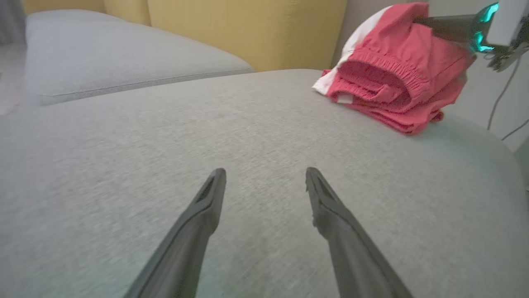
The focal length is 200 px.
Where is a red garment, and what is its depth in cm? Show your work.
Pixel: (396, 61)
Edge pixels: (353, 33), (448, 104)
Span in the image = √((448 - 353)² + (104 - 33)²) = 119 px
Physical span ≈ 15.6 cm
Distance from the camera = focal length × physical span / span in the image = 200 × 15.6 / 119 = 26.2 cm
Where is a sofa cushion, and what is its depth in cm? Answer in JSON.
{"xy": [248, 124], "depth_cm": 20.3}
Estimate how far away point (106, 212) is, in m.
0.11
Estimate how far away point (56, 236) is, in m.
0.09
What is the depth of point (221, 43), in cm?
78.3
